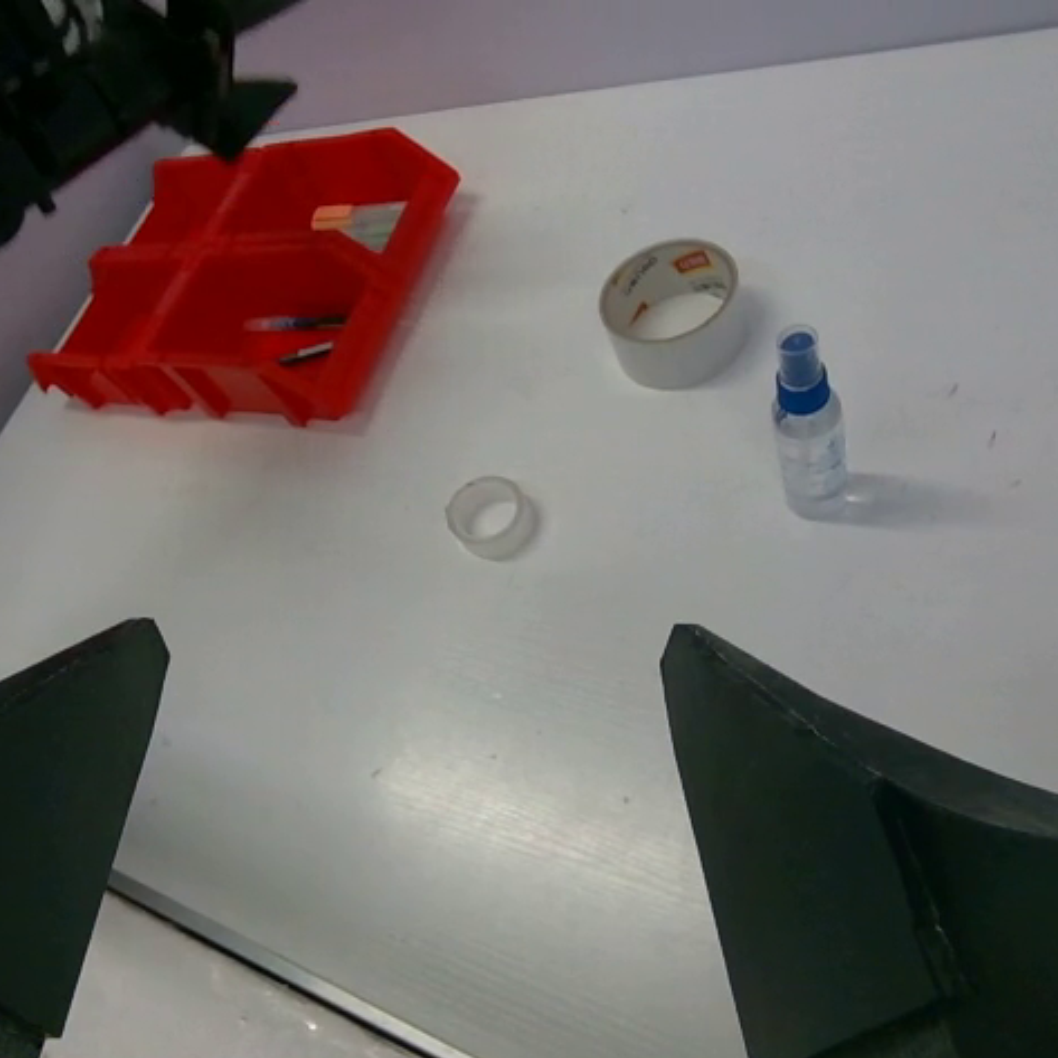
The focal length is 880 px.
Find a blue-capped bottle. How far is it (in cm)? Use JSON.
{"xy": [808, 419], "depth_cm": 40.5}
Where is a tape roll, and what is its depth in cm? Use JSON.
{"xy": [683, 267], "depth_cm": 56.5}
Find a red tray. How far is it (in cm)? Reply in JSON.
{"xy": [227, 247], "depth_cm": 70.4}
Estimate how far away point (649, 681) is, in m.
0.47
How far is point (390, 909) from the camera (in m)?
0.46
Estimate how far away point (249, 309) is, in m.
0.75
